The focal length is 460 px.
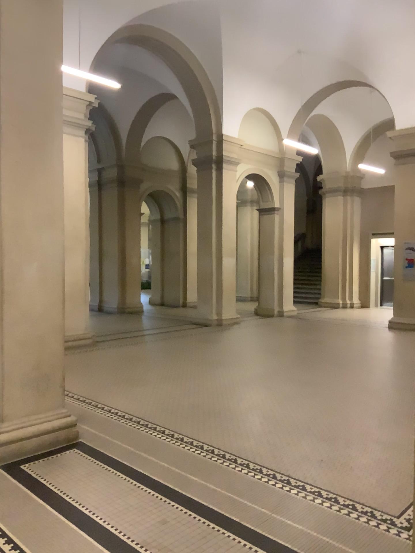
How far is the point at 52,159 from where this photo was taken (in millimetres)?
3941

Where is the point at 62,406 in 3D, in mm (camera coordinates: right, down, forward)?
(-1300, 1226, 4172)

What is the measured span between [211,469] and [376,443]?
1.51 meters

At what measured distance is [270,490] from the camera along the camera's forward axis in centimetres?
314

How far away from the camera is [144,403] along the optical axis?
4.88m

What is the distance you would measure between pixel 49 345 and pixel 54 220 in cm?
107

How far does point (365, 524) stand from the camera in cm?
273

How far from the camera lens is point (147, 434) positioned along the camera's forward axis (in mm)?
4164

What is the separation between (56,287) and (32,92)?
1629mm

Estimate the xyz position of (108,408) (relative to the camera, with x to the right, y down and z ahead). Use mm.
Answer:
(-1013, 1418, 4750)

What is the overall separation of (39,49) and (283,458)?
3.90 m

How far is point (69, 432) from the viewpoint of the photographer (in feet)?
13.1

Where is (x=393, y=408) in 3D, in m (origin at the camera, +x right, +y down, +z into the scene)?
(1.94, 1.43, 4.80)

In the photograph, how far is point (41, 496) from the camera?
3.08m

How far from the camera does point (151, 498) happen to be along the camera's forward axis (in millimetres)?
3033

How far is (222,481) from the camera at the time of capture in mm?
3266

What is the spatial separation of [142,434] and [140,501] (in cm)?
117
